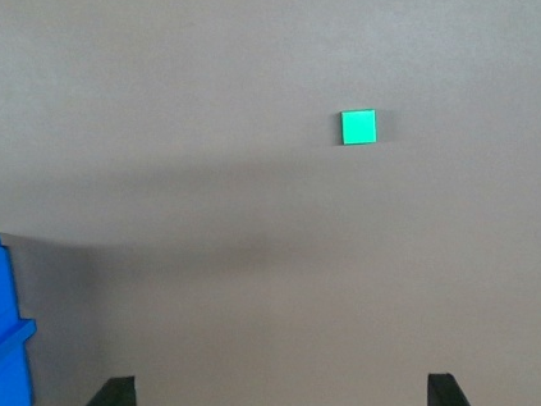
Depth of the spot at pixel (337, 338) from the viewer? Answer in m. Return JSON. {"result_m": 0.619}
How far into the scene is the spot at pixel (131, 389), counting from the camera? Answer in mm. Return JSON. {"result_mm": 156}
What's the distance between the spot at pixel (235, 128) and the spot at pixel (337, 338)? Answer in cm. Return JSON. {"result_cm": 28.8}
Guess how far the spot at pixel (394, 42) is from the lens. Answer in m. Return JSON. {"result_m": 0.533}
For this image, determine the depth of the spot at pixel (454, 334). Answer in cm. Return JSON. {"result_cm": 59.9}
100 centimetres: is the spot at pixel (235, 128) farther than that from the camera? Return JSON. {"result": false}
